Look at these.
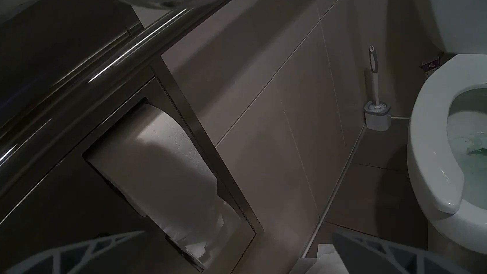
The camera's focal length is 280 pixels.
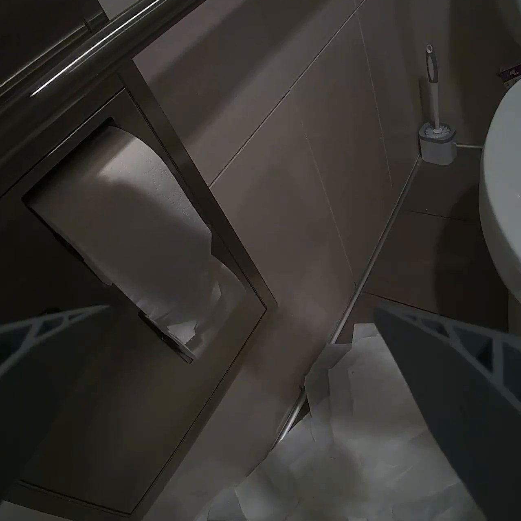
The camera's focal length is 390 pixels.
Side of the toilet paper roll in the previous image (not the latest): left.
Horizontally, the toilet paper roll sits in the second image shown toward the left.
